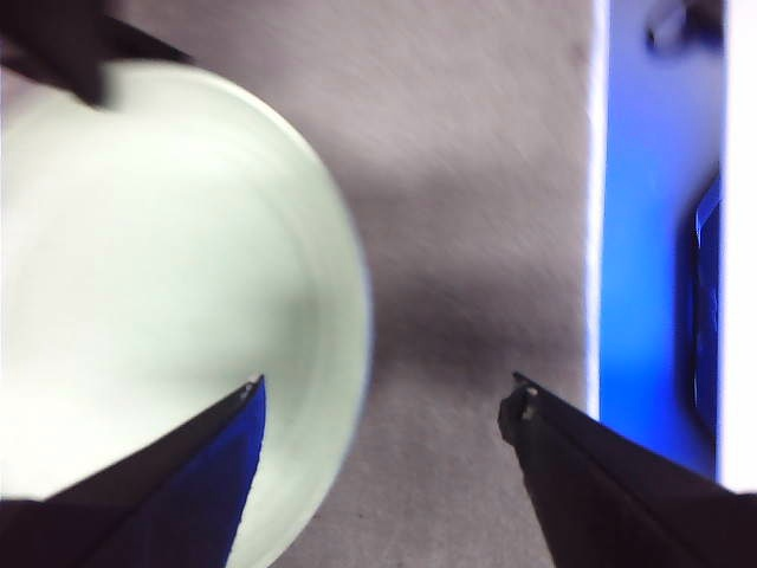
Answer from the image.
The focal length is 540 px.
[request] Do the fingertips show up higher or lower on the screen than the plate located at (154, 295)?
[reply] lower
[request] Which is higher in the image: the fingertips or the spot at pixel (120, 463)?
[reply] the fingertips
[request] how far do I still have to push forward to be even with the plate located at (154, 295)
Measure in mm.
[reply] around 101 mm
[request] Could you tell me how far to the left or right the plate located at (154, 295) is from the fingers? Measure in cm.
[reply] left 10.1 cm
